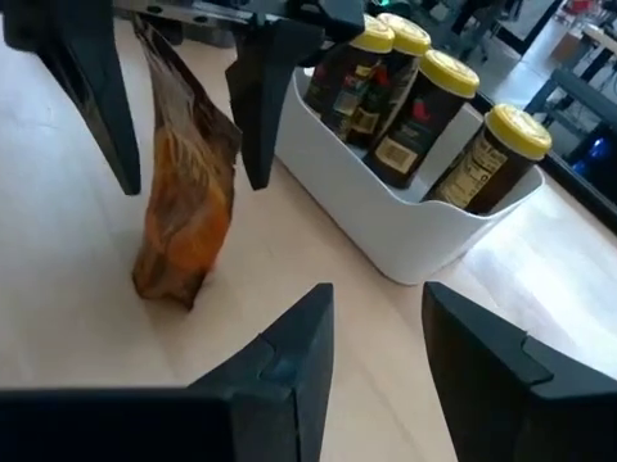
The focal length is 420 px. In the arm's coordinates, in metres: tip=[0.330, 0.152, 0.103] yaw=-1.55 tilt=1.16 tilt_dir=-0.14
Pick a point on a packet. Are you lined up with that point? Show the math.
Packet: at (196, 132)
Where the gripper would land if lowered vertically: (275, 446)
Error right in the image ≈ -0.066 m
Error up in the image ≈ 0.085 m
Image right, in the arm's axes = (cos(yaw), sin(yaw)) = (cos(-1.55), sin(-1.55)) = (0.021, -1.000)
Image up, in the arm's axes = (-sin(yaw), cos(yaw)) = (1.000, 0.021)
Move = error right × image right + error up × image up = -0.066 × (0.021, -1.000) + 0.085 × (1.000, 0.021) = (0.084, 0.068) m
Goal = tip + move = (0.330, 0.152) + (0.084, 0.068) = (0.414, 0.220) m
Distance to move = √(0.084² + 0.068²) = 0.108 m
Lined up (within 0.02 m)? 0.108 ≥ 0.02, so no
